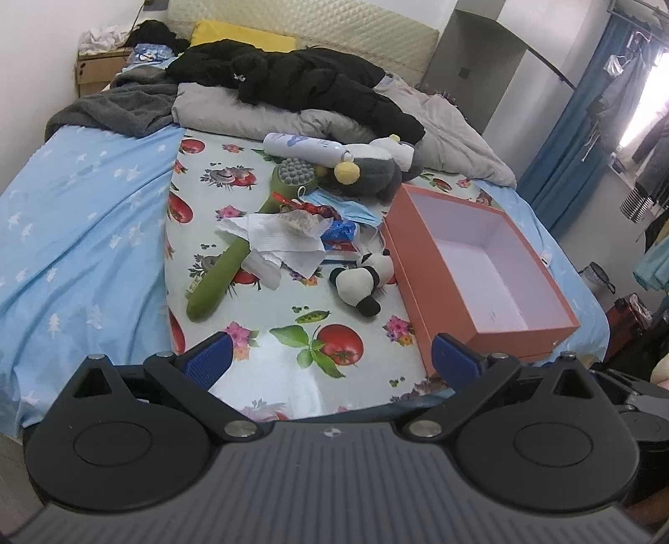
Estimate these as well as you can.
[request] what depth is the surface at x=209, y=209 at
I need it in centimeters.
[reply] 54.7 cm.
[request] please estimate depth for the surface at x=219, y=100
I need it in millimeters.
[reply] 772 mm.
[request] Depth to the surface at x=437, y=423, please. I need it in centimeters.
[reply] 6.1 cm.
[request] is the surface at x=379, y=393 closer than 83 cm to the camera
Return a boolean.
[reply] True
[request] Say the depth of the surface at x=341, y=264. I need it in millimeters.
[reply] 556 mm.
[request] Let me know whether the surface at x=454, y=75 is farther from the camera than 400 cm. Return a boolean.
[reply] False
